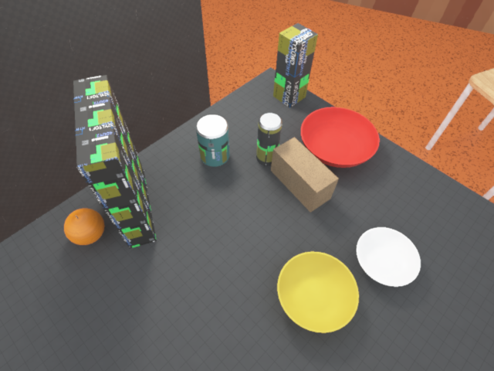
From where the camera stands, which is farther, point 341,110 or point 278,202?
point 341,110

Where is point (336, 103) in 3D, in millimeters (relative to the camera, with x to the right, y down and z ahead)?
(544, -497, 2061)

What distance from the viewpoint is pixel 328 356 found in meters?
0.61

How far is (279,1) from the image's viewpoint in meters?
2.72

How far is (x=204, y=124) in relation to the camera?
77.6cm

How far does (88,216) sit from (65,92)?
497mm

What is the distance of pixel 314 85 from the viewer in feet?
7.06

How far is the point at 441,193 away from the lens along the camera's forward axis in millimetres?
811

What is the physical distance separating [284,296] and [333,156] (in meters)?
0.39

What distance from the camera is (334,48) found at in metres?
2.38

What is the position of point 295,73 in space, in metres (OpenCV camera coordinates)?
(0.123, -0.287, 0.871)

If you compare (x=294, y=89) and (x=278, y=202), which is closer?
(x=278, y=202)

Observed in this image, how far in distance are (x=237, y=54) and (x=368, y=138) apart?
168.8 cm

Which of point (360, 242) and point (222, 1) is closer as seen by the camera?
point (360, 242)

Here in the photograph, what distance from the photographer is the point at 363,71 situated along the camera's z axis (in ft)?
7.34

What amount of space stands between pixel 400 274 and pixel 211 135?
19.30 inches

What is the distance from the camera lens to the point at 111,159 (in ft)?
1.63
